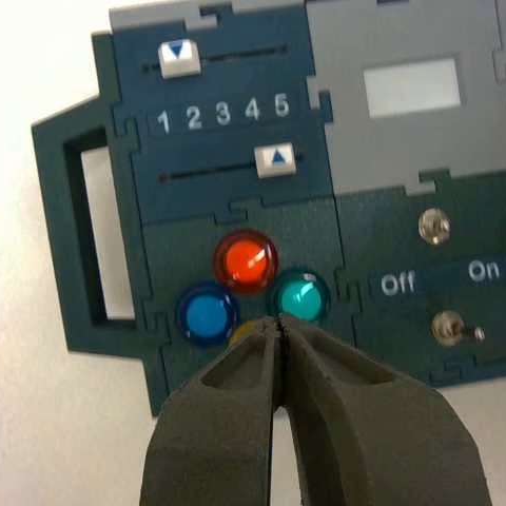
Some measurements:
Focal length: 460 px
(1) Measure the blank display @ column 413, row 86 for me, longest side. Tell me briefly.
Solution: 4.9 cm.
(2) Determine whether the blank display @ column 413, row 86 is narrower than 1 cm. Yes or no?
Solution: no
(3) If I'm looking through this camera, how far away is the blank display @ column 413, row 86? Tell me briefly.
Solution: I'd say 23.4 cm.
